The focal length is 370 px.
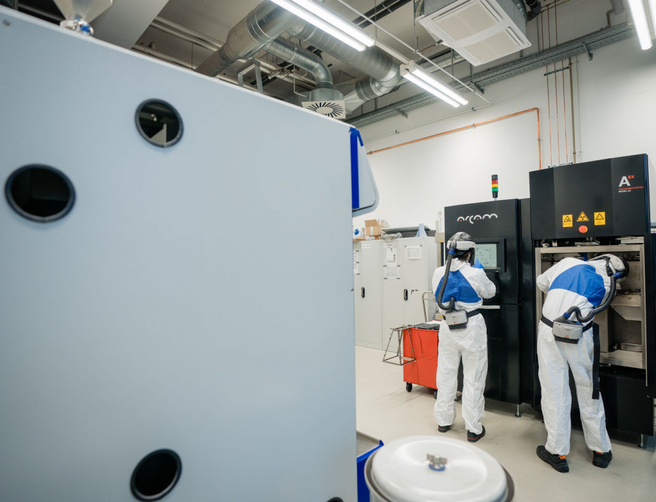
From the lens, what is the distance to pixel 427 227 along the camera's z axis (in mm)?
5939

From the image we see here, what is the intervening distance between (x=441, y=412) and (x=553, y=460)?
83cm

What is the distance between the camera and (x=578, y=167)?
2862mm

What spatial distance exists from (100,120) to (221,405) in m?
0.53

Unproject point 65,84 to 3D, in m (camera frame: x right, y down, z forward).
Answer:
(-0.37, -0.24, 0.53)

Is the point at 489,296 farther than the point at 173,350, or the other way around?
the point at 489,296

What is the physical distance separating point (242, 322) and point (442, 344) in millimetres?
2812

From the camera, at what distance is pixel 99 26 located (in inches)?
137

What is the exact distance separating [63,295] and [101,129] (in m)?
0.25

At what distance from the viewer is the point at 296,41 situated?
5.30m

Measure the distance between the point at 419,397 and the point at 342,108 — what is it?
366 cm

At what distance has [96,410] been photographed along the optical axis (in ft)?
1.82

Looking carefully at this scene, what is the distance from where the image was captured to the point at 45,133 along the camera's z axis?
0.51 m

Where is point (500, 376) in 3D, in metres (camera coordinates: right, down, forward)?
(1.59, 1.16, 3.37)

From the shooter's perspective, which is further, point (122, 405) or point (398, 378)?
point (398, 378)

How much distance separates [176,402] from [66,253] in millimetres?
300

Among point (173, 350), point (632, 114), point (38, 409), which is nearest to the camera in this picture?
point (38, 409)

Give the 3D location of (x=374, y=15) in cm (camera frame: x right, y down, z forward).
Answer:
(55, -281, 437)

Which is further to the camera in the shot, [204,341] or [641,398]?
[641,398]

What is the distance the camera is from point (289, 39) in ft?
16.6

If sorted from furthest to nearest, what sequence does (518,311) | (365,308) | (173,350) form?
1. (365,308)
2. (518,311)
3. (173,350)

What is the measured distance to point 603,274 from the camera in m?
2.55

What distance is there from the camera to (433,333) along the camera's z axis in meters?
3.76
